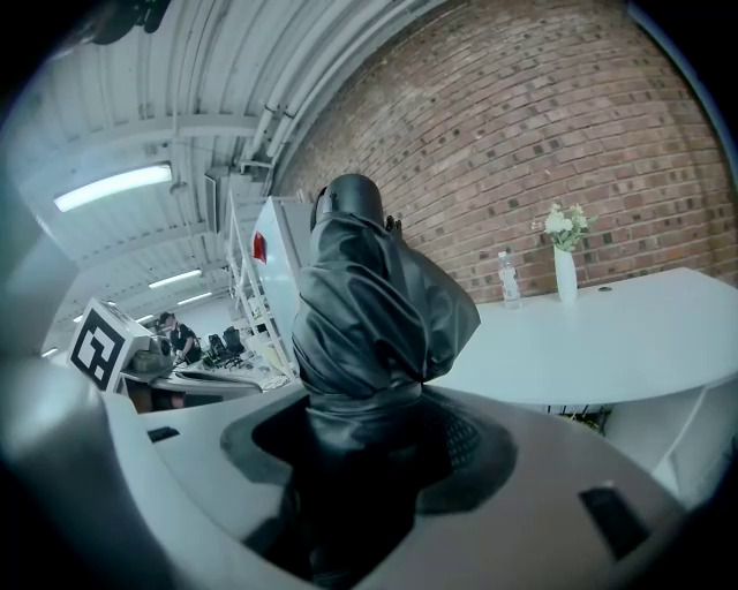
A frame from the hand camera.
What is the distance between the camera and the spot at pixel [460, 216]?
about 70.4 centimetres

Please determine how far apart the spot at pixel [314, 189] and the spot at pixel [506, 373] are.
about 167.9 centimetres

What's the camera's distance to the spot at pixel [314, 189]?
about 130.6 centimetres

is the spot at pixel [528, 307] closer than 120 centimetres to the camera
yes

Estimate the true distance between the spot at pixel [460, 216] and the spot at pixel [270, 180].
about 195.3 centimetres

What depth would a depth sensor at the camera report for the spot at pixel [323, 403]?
about 7.2 centimetres

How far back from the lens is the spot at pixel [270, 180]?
about 153.8 centimetres

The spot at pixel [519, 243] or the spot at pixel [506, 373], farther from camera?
the spot at pixel [519, 243]

